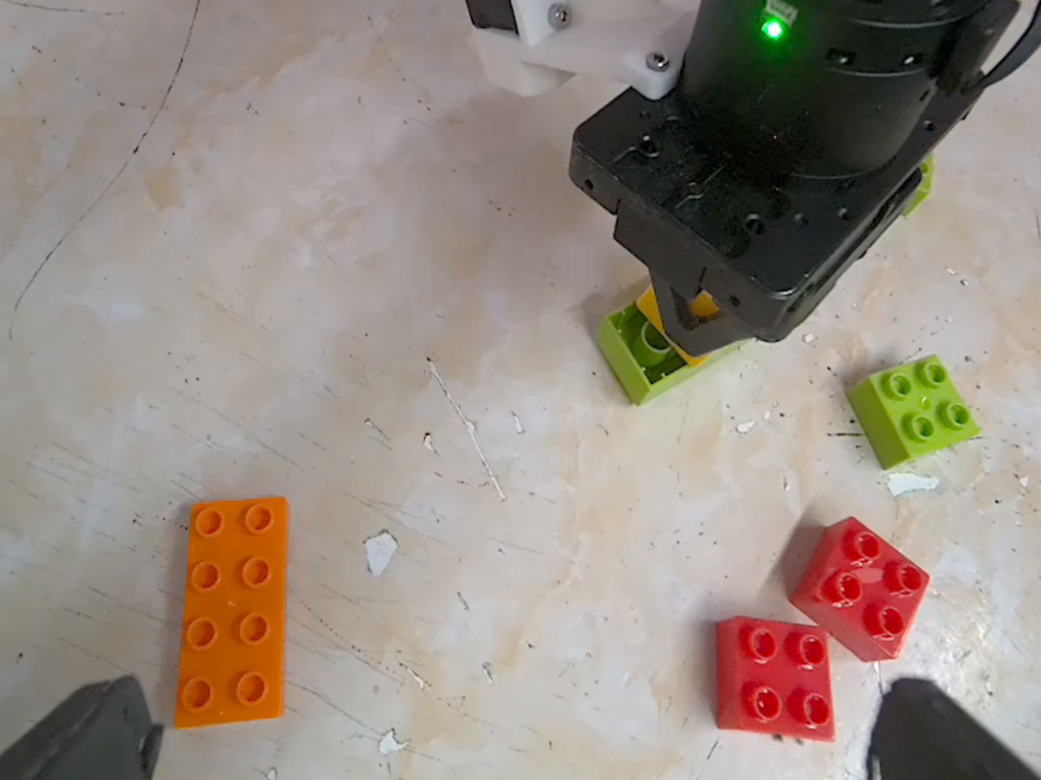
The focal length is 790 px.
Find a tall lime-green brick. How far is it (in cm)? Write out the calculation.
Position in the image: (912, 412)
Opposite edges: (865, 434), (955, 390)
Size in the image = sqrt((955 - 865)^2 + (434 - 390)^2) = 100 px
Real size: about 3.7 cm
Depth = focal length * real size / size in the image = 790 * 3.7 / 100 = 29.2 cm
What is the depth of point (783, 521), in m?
0.29
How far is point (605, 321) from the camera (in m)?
0.30
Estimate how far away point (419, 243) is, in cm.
32.9
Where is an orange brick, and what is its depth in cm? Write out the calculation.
Position in the image: (233, 579)
Opposite edges: (182, 611), (285, 615)
Size in the image = sqrt((285 - 182)^2 + (615 - 611)^2) = 103 px
Real size: about 3.3 cm
Depth = focal length * real size / size in the image = 790 * 3.3 / 103 = 25.3 cm
